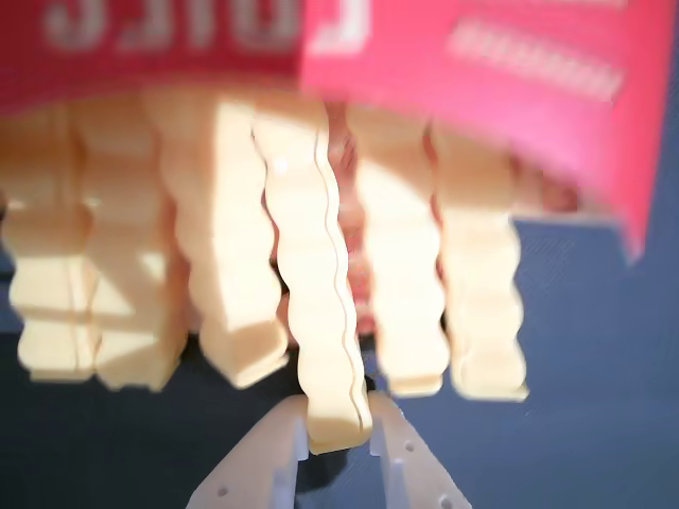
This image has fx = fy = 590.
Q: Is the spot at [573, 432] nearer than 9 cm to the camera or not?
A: No
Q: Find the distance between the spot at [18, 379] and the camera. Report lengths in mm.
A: 122 mm
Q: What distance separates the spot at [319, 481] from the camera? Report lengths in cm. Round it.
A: 14 cm
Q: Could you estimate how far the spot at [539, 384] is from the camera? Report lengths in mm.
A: 133 mm
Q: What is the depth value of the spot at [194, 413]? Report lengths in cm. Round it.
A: 13 cm
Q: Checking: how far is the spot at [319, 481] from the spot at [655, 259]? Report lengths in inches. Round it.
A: 4 in
